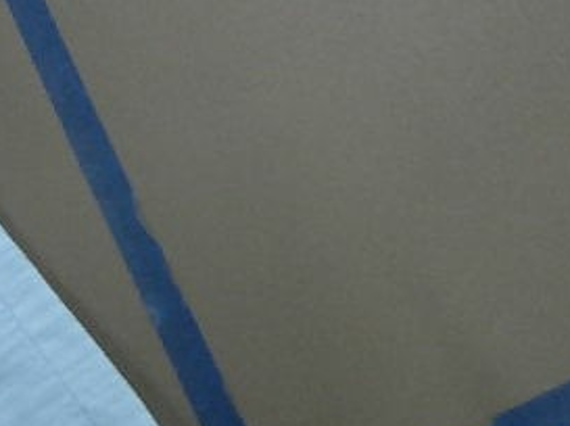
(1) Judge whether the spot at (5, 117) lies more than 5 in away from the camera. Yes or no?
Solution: yes
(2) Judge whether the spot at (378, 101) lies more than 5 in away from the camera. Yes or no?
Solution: yes
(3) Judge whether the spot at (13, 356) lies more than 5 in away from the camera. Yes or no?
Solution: yes
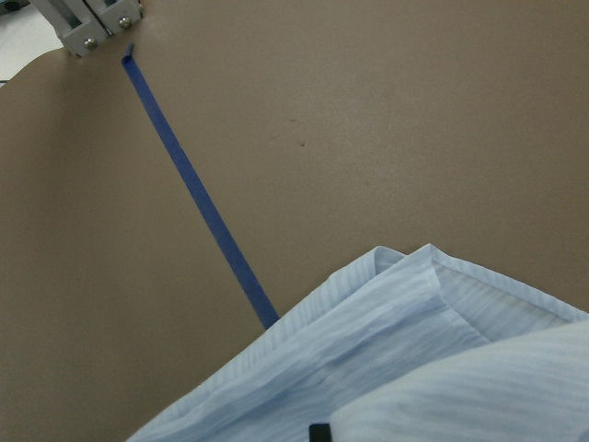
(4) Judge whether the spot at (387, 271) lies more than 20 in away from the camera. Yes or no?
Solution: no
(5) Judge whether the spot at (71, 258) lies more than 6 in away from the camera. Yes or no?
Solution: yes
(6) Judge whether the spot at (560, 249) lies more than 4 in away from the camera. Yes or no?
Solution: yes
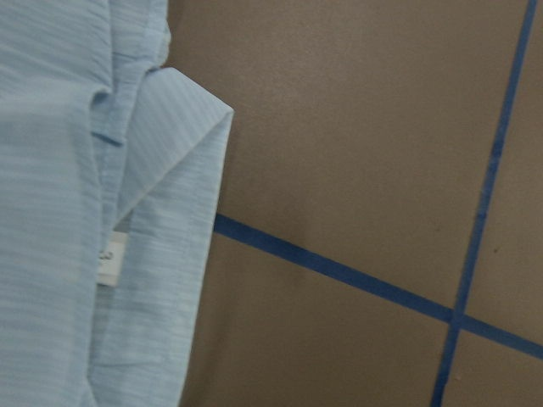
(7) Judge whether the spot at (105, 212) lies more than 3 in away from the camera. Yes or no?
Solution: yes
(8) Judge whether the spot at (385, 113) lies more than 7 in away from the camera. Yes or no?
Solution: yes
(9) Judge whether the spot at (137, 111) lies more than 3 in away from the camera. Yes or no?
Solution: yes
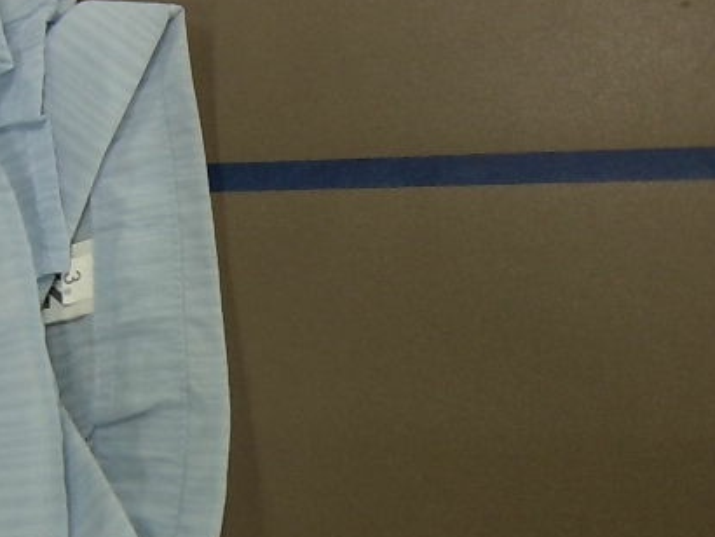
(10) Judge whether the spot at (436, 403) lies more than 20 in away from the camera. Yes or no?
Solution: no
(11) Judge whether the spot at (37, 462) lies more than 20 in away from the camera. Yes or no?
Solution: no
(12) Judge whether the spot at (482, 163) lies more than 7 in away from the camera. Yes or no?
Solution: yes
